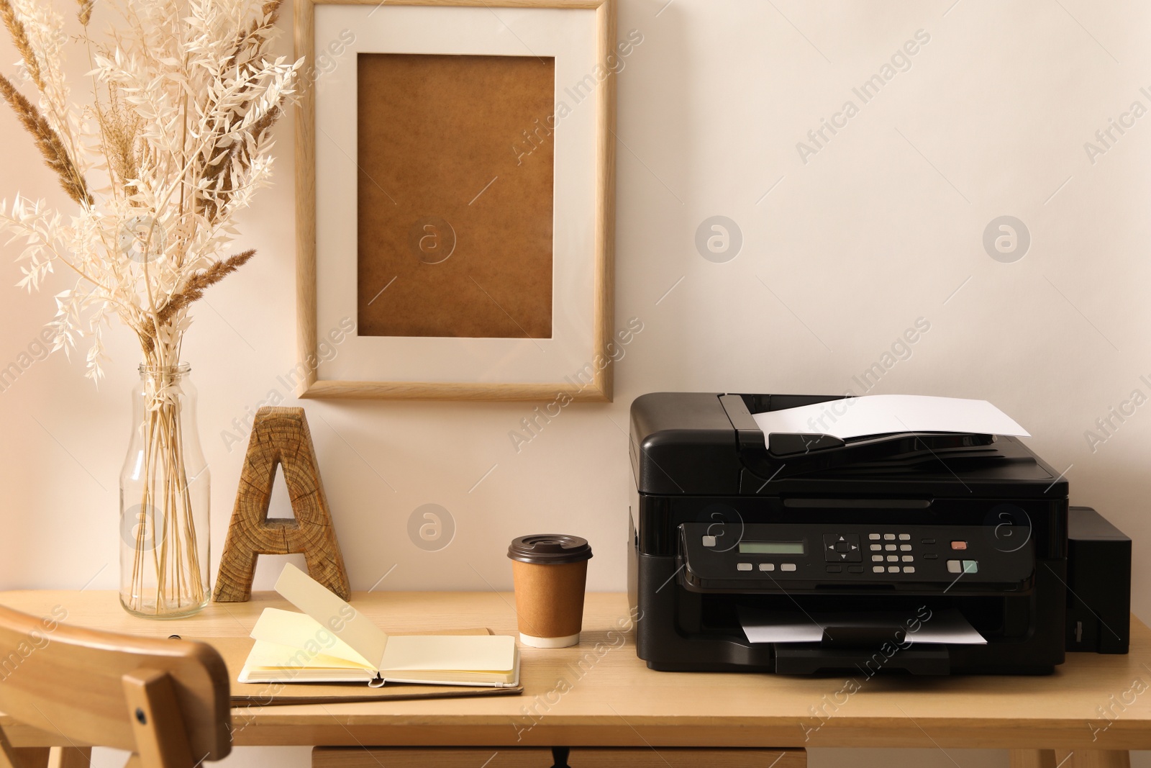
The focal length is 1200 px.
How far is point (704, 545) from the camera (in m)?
1.164
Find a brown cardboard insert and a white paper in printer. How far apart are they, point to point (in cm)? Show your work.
Brown cardboard insert: at (456, 196), depth ≈ 143.5 cm
White paper in printer: at (890, 416), depth ≈ 121.2 cm
Offset in the image plane ≈ 52.9 cm
Depth offset = 143.5 - 121.2 = 22.3 cm
Distance = sqrt(offset in the image plane^2 + depth offset^2) = sqrt(52.9^2 + 22.3^2) = 57.4 cm
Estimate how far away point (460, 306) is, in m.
1.450
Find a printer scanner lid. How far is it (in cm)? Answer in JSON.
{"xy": [814, 458], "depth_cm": 118.0}
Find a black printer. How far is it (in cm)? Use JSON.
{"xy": [839, 541], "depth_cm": 116.4}
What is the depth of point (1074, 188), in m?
1.438
